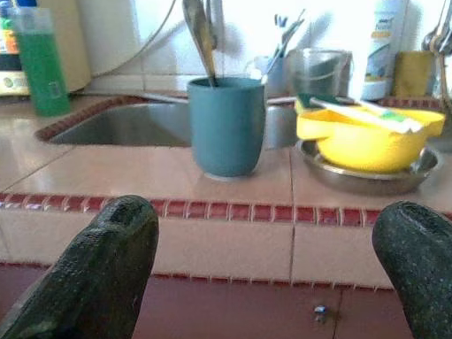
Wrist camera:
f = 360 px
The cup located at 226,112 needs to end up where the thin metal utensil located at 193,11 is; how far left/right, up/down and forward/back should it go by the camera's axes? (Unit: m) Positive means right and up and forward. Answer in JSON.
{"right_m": -0.023, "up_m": 0.063, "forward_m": -0.063}

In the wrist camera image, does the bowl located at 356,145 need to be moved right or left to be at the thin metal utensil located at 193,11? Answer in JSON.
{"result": "left"}

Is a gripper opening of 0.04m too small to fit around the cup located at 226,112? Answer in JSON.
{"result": true}

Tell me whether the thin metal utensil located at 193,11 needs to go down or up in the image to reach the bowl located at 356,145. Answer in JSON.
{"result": "down"}

